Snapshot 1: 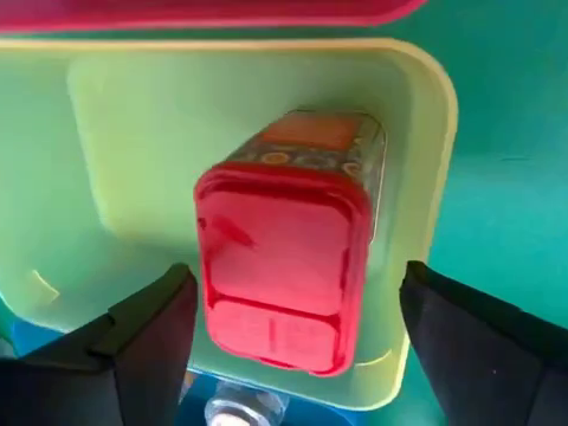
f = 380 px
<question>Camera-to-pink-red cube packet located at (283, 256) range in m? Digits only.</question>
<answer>0.105</answer>
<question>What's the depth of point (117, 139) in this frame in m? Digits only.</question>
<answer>0.209</answer>
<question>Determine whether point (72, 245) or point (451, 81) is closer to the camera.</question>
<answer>point (451, 81)</answer>
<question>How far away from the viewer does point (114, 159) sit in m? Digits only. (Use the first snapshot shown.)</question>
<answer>0.215</answer>
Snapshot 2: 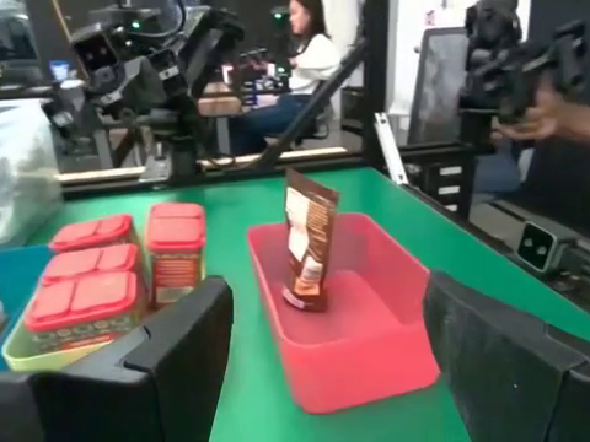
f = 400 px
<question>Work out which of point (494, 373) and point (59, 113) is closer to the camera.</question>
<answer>point (494, 373)</answer>
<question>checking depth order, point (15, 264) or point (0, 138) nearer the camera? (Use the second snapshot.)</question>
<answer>point (15, 264)</answer>
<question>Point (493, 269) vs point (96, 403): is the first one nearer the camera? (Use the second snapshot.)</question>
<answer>No</answer>
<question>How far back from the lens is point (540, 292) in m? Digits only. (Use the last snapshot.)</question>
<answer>0.364</answer>
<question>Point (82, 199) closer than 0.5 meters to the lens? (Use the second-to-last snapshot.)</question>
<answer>Yes</answer>
